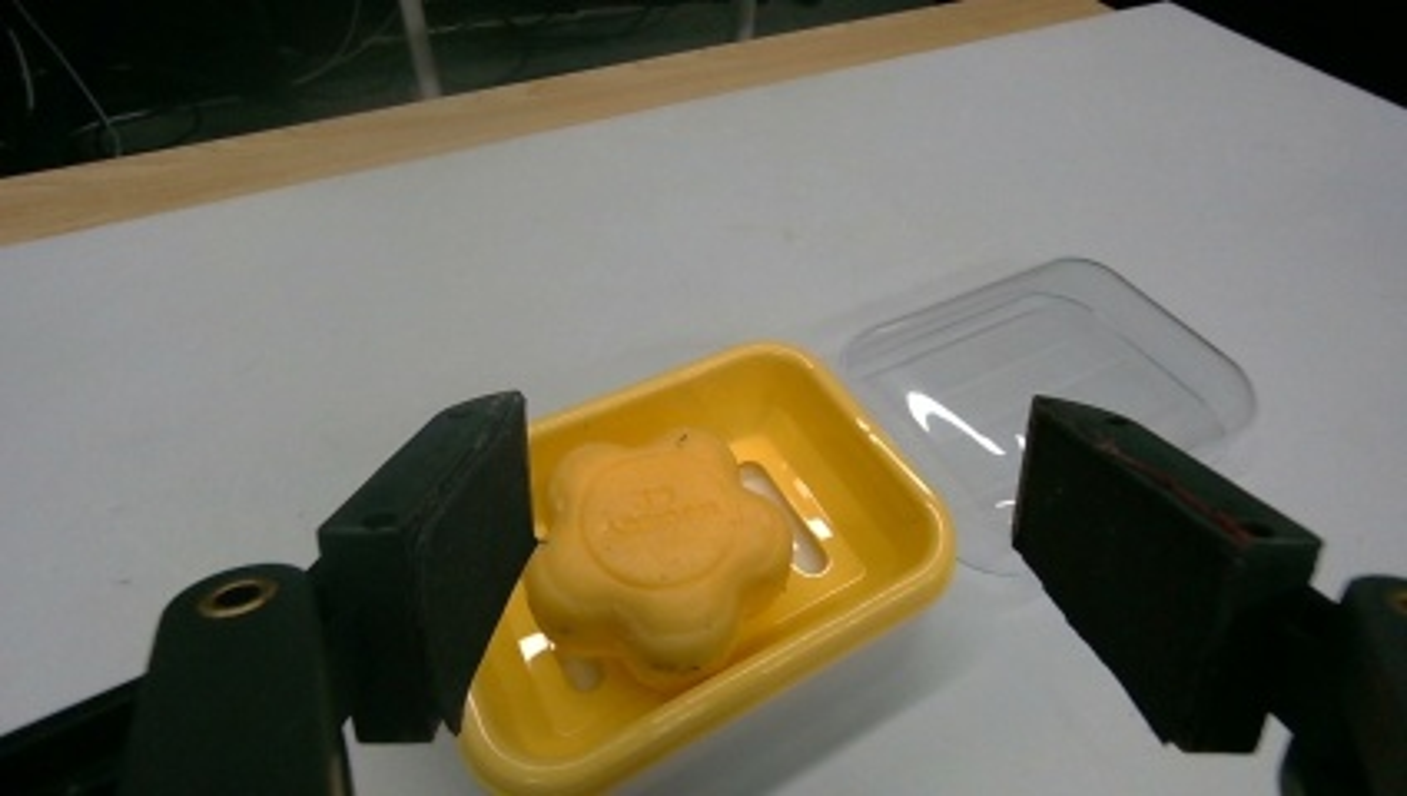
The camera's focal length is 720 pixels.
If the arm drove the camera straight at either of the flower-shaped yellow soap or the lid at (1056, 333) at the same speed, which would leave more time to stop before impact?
The lid

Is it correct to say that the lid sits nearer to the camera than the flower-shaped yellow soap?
No

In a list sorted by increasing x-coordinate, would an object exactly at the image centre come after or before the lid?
Before

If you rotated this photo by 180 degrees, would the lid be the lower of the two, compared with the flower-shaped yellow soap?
Yes

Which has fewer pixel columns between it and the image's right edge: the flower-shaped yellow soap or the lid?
The lid

